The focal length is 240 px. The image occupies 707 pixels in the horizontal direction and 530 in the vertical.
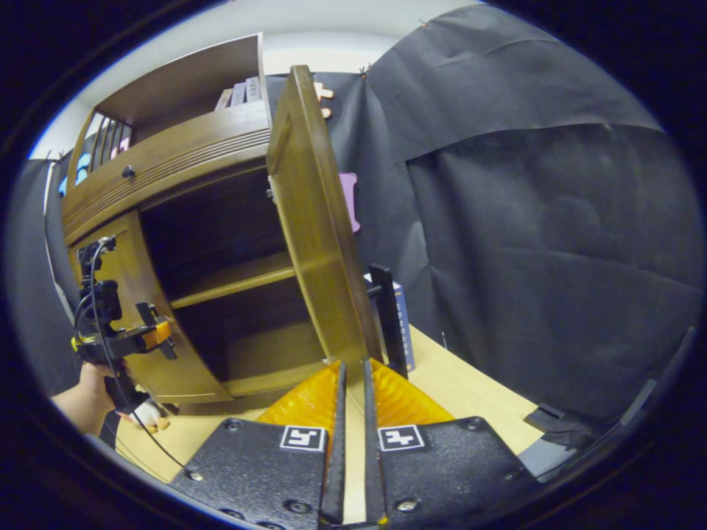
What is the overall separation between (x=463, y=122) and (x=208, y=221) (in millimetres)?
866

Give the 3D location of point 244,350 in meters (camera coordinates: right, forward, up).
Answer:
(-0.335, 0.630, -0.298)

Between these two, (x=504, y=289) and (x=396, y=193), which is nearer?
(x=504, y=289)

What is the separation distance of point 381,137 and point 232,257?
94.2cm

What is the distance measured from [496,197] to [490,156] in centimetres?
15.2

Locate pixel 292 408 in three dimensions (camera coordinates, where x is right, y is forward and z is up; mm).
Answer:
(-26, 81, -70)

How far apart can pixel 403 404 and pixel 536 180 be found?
2.315ft

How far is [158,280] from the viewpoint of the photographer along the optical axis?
0.34 metres

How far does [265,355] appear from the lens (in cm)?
60.3

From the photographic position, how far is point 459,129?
609mm

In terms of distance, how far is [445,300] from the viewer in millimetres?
1050

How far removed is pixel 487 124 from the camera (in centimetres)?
50.7

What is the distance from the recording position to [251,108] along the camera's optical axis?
0.32 m

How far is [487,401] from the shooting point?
1.175 ft

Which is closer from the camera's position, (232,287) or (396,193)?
(232,287)

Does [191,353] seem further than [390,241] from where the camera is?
No

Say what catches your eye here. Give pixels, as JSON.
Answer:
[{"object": "small knob", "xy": [128, 172]}, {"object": "blue box", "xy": [402, 316]}]

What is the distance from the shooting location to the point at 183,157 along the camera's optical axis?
0.29 m
